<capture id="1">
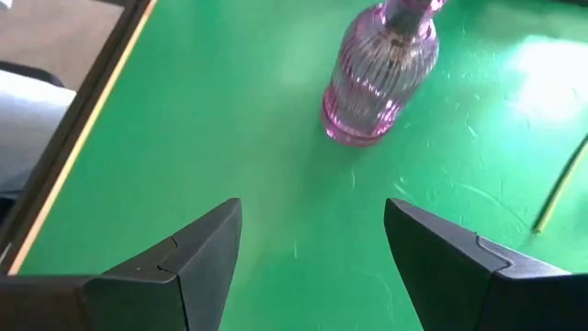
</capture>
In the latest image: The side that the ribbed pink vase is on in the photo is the right.
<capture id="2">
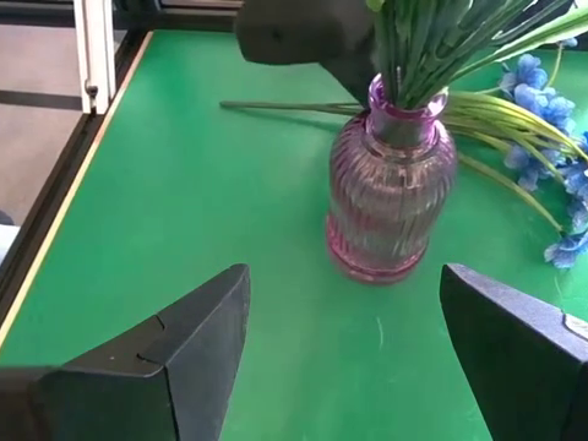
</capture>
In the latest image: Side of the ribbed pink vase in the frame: right.
